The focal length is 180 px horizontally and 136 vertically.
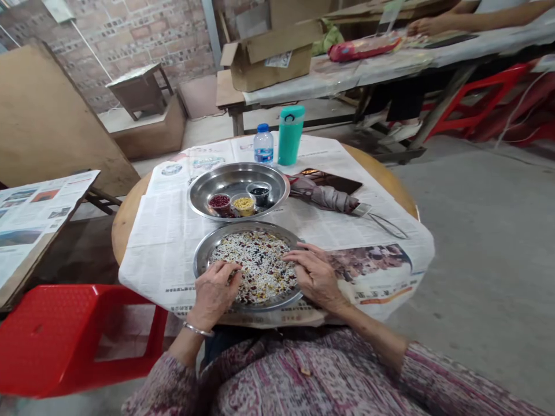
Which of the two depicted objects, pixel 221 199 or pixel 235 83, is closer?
pixel 221 199

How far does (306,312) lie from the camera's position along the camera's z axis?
1.243 ft

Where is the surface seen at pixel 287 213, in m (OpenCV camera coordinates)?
(0.022, 0.018, 0.532)

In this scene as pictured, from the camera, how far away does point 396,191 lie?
0.60m

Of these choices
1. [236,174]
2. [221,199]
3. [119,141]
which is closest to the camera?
[221,199]

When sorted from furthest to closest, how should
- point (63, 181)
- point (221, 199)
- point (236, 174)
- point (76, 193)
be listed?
point (63, 181) → point (76, 193) → point (236, 174) → point (221, 199)

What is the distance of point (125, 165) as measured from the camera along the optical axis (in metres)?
1.14

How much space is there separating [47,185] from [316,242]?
1.45 m

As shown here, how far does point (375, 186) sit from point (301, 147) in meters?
0.30

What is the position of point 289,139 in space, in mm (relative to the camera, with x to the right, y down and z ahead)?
(29, -261, 581)

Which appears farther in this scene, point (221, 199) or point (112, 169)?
point (112, 169)

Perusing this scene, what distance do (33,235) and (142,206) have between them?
55.8 centimetres

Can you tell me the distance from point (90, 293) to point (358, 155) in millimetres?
989

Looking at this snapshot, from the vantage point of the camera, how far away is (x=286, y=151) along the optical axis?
24.82 inches

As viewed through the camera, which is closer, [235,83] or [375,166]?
[375,166]

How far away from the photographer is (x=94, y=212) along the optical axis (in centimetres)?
119.9

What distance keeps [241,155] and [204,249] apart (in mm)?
513

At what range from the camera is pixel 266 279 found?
1.303 ft

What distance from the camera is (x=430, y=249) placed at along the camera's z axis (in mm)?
514

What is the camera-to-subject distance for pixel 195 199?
50.5 cm

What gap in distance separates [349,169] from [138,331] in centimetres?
121.4

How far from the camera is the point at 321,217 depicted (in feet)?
1.74

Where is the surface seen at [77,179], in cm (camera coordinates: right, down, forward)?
(-108.4, -22.1, 74.6)
